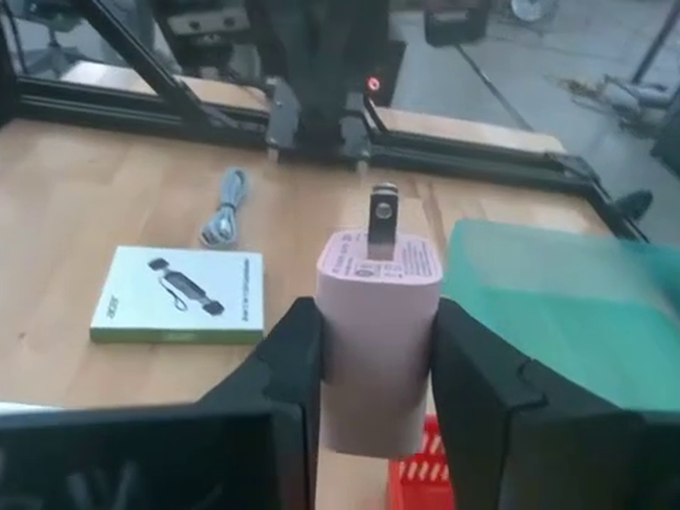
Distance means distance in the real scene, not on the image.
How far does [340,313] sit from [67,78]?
0.623 metres

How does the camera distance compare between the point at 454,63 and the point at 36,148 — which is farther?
the point at 454,63

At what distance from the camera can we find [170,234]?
41.2cm

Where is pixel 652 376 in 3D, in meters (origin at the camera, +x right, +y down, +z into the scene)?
(0.264, 0.102, 0.387)

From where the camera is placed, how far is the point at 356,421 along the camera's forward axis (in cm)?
10.3

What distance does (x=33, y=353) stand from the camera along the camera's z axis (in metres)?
0.299

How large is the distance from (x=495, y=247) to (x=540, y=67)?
465.5cm

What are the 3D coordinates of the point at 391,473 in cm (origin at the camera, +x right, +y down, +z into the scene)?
(2.6, 11.2, 23.3)

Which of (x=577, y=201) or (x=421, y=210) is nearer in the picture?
(x=421, y=210)

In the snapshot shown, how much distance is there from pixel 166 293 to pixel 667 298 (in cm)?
46.7

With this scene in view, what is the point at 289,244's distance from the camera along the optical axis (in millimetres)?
432

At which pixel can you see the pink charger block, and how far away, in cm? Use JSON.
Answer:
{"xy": [373, 337], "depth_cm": 9.7}

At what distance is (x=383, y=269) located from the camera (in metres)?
0.098

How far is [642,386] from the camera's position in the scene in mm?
377

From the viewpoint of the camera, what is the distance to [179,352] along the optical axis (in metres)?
0.320

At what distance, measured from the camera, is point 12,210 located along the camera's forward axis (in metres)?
0.398

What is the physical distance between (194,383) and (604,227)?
20.05 inches

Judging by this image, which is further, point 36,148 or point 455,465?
point 36,148
